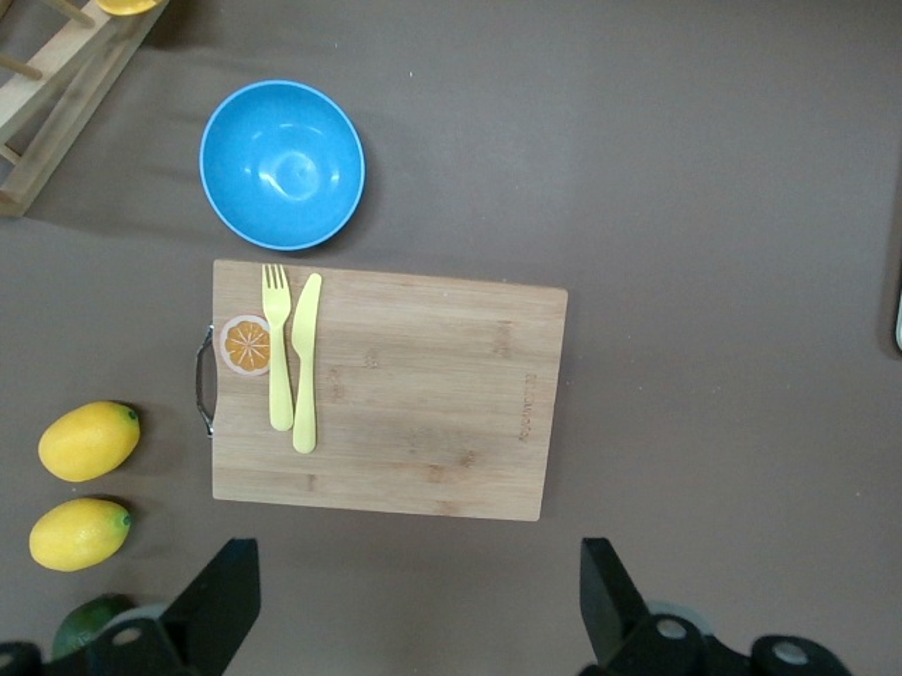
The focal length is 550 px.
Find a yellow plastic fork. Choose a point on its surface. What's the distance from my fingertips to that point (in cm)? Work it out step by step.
Where the fingertips would meet: at (421, 550), depth ≈ 16.4 cm
Yellow plastic fork: at (276, 295), depth ≈ 49.7 cm
Forward = object depth - fingertip depth = 49.7 - 16.4 = 33.3 cm
Right of the fingertips ≈ -15.2 cm
Down from the fingertips ≈ -10.7 cm
Distance = √(forward² + right² + down²) = √(33.3² + (-15.2)² + (-10.7)²) = 38.1 cm
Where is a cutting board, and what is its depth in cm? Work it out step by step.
Location: (437, 369)
Opposite edges: (218, 379), (552, 405)
Span in pixels = √((552 - 218)² + (405 - 379)²) = 335 px
Physical span ≈ 32.0 cm
Distance from the camera = focal length · physical span / span in pixels = 550 · 32.0 / 335 = 52.5 cm
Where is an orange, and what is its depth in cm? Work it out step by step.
Location: (243, 337)
Opposite edges: (245, 316), (245, 373)
Span in pixels = 373 - 316 = 57 px
Physical span ≈ 5.4 cm
Distance from the camera = focal length · physical span / span in pixels = 550 · 5.4 / 57 = 52.1 cm
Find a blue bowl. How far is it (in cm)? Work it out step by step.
Location: (283, 169)
Opposite edges: (282, 80), (282, 249)
Span in pixels = 249 - 80 = 169 px
Physical span ≈ 13.5 cm
Distance from the camera = focal length · physical span / span in pixels = 550 · 13.5 / 169 = 43.9 cm
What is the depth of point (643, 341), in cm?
53.6
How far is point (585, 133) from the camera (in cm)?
49.8
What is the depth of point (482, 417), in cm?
53.0
